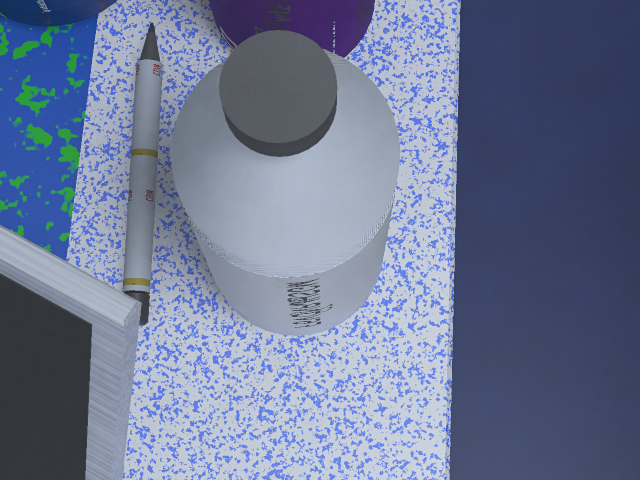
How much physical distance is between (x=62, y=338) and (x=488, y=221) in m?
1.057

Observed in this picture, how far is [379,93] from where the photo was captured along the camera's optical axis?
0.426 metres

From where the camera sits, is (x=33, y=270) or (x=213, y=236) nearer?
(x=33, y=270)

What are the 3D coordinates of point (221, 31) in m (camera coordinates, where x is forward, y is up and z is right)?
(0.568, 0.082, -0.039)

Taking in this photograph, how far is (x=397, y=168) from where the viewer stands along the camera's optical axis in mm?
423

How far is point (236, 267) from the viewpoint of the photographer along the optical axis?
1.448 feet

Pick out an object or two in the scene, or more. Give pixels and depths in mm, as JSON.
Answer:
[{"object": "pen", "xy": [143, 175], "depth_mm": 558}]

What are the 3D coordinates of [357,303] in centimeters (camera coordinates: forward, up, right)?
(53.8, -2.4, 1.4)

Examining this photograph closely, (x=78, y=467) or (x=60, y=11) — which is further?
(x=60, y=11)

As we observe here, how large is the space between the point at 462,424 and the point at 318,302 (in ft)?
2.947

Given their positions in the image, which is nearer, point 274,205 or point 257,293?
point 274,205

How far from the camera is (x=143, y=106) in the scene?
1.851ft

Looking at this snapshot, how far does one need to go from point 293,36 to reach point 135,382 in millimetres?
222

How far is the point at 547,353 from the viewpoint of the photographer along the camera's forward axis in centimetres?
137.7

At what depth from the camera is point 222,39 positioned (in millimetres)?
581

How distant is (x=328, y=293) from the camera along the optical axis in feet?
1.568

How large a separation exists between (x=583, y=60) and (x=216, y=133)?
109.5cm

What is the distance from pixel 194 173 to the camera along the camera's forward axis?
0.411 m
